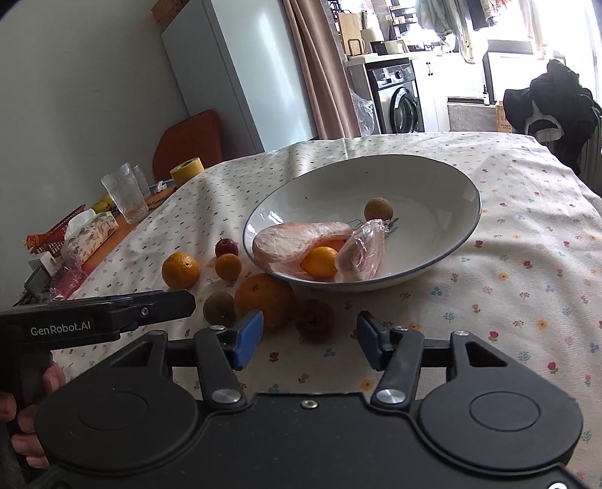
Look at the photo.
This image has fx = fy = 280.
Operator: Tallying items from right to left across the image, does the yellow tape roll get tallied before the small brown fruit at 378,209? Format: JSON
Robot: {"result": "no"}
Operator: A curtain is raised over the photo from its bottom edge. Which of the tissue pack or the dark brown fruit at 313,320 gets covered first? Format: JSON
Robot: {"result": "the dark brown fruit"}
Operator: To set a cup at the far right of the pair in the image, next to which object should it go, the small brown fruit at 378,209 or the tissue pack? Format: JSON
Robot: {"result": "the small brown fruit"}
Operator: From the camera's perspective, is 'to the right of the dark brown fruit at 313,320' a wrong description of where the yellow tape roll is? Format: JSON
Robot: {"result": "yes"}
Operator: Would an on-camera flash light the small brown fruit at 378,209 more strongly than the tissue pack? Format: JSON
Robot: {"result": "yes"}
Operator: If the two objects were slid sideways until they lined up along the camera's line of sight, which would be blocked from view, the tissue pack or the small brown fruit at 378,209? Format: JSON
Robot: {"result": "the tissue pack"}
